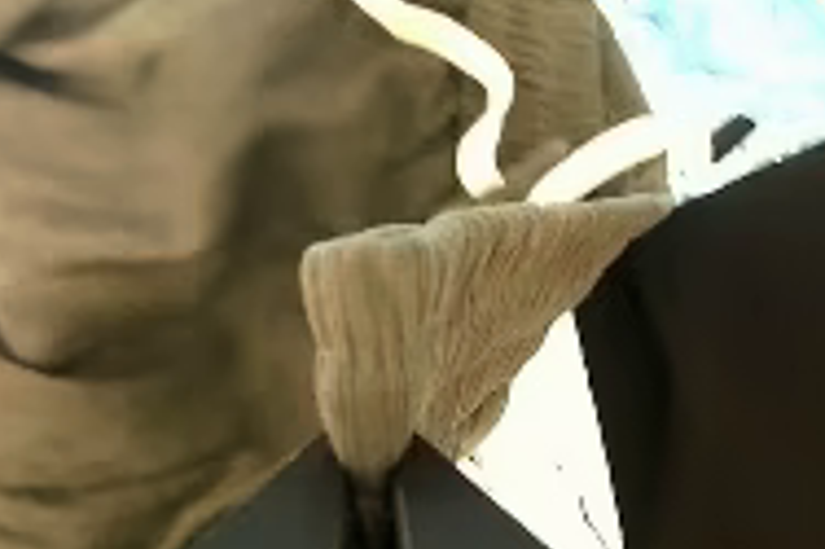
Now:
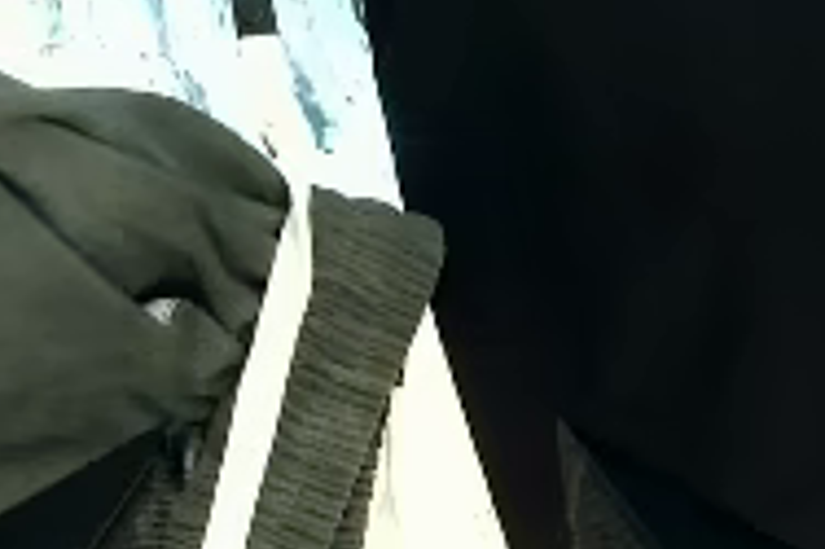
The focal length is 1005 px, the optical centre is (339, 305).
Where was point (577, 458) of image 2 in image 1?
on the gripper
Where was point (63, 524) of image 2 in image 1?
on the gripper
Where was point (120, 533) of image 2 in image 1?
on the gripper
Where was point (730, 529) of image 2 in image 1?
on the gripper
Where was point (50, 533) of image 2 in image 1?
on the gripper
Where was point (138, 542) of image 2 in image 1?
on the gripper
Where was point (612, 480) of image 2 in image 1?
on the gripper
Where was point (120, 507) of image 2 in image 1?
on the gripper
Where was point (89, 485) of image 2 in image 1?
on the gripper
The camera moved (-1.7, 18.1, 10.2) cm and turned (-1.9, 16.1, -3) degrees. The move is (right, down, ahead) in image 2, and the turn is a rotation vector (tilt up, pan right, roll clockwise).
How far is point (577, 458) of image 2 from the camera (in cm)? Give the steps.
Match in image 1: it moves with the camera, so can't triangulate
Depth ≈ 15.3 cm
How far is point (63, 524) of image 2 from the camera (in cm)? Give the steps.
Match in image 1: it moves with the camera, so can't triangulate
Depth ≈ 12.4 cm
